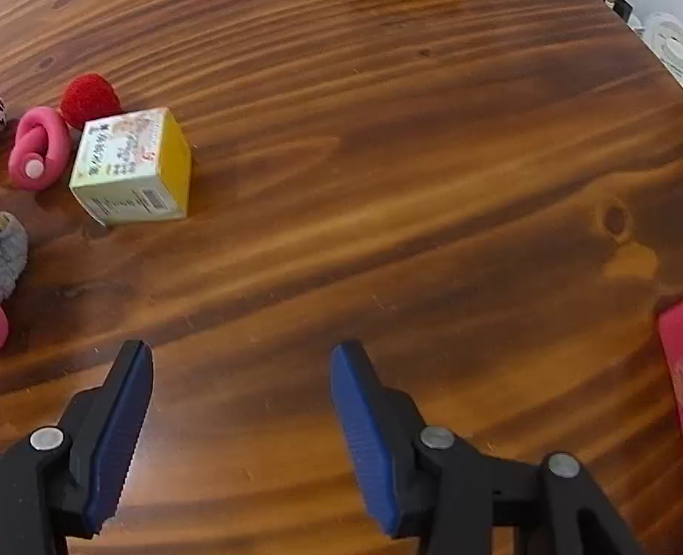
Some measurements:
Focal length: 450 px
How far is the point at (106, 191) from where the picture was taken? 0.198 m
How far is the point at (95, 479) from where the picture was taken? 0.066 m
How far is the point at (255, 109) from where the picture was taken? 0.259 m
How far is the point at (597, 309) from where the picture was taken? 0.207 m
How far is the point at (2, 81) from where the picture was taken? 0.293 m
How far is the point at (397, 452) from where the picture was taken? 0.081 m
